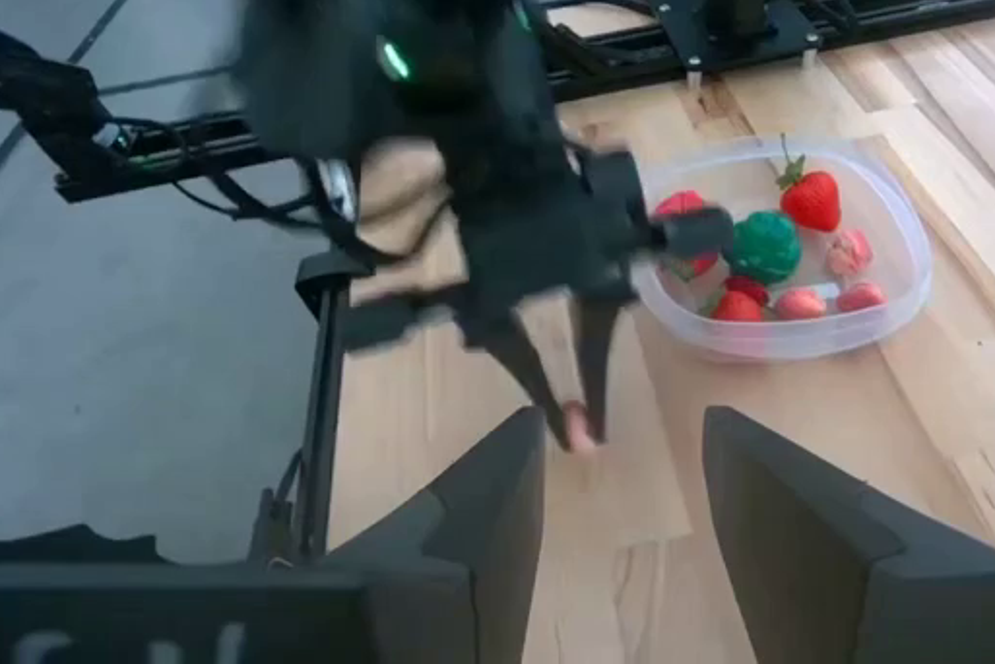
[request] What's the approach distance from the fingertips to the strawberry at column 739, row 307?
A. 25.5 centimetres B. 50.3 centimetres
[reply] A
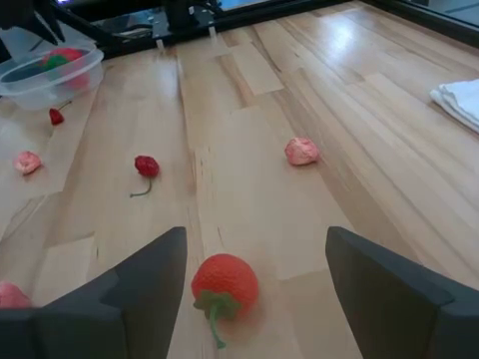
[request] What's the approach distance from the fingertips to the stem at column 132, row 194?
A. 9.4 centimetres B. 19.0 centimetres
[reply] B
